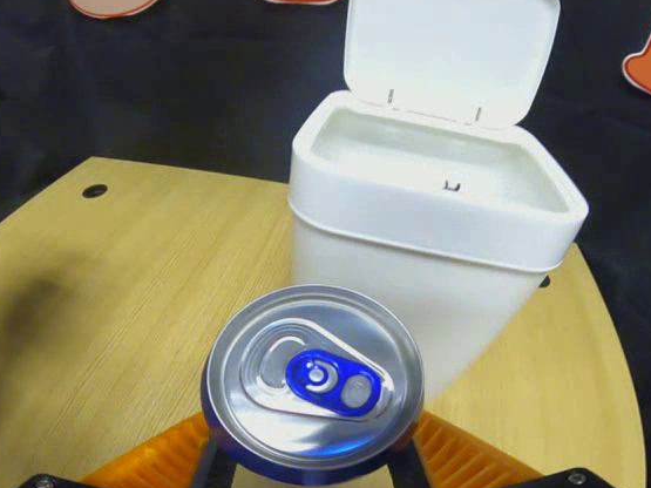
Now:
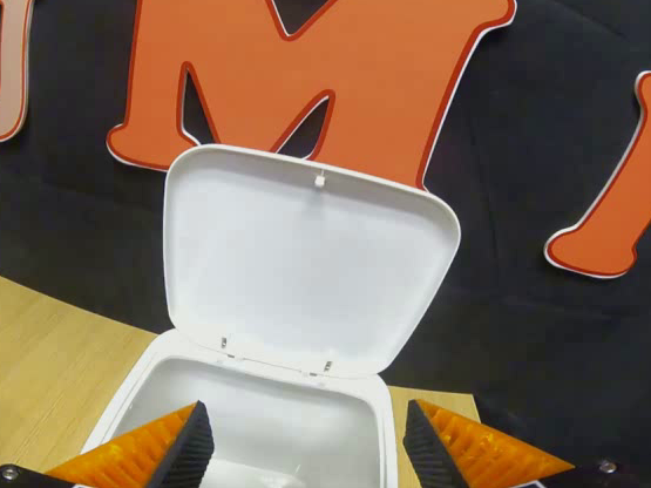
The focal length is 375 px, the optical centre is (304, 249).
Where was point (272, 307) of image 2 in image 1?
[432, 69]
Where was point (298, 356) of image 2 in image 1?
[453, 116]
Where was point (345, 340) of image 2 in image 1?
[488, 100]
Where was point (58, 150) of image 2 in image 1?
[203, 6]
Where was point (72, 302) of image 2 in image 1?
[200, 159]
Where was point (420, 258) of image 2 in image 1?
[536, 23]
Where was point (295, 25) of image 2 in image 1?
out of view
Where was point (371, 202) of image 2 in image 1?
out of view
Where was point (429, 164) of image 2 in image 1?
out of view
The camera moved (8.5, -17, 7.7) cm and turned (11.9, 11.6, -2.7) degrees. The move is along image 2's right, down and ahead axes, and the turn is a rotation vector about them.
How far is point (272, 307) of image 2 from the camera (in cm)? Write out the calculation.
In image 1: (432, 69)
Lens distortion: too large to triangulate
Depth by eye: about 27.8 cm
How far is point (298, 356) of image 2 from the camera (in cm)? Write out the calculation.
In image 1: (453, 116)
Lens distortion: too large to triangulate
Depth by eye: about 30.0 cm
